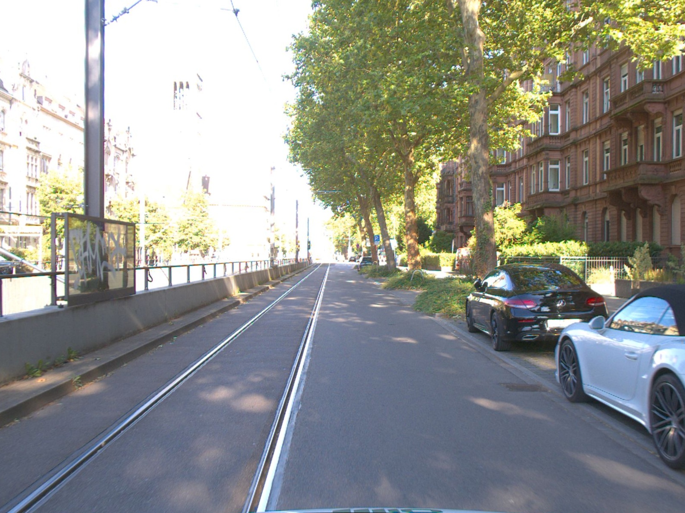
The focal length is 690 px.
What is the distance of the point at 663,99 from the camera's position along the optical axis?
1295 inches

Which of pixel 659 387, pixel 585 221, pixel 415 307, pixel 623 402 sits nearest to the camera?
pixel 659 387

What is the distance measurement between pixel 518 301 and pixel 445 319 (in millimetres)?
5965

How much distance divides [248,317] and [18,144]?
192 feet

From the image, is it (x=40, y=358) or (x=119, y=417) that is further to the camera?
(x=40, y=358)

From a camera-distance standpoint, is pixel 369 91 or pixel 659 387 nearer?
pixel 659 387

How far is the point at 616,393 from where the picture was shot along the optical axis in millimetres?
6583

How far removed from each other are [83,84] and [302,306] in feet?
38.0

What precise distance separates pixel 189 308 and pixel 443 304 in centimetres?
648

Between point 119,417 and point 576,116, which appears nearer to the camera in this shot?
point 119,417

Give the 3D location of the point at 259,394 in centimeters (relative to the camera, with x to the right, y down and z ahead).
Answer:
(-93, 147, 771)

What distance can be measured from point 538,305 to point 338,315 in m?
7.89

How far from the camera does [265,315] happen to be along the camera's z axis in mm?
18219

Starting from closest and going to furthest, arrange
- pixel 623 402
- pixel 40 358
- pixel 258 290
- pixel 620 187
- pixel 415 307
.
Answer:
pixel 623 402, pixel 40 358, pixel 415 307, pixel 258 290, pixel 620 187

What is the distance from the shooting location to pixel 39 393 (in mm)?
7052

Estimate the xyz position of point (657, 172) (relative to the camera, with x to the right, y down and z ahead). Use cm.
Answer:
(1515, -387, 3307)

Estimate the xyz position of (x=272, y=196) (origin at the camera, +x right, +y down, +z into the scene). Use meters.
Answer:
(-4.29, -3.50, 42.51)

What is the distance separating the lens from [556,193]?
48.1 metres

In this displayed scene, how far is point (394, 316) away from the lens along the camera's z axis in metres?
17.9

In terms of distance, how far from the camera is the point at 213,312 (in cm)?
1697

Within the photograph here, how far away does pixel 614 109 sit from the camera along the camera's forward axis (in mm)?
39404

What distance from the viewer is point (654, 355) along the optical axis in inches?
227

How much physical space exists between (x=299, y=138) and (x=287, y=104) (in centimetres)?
258
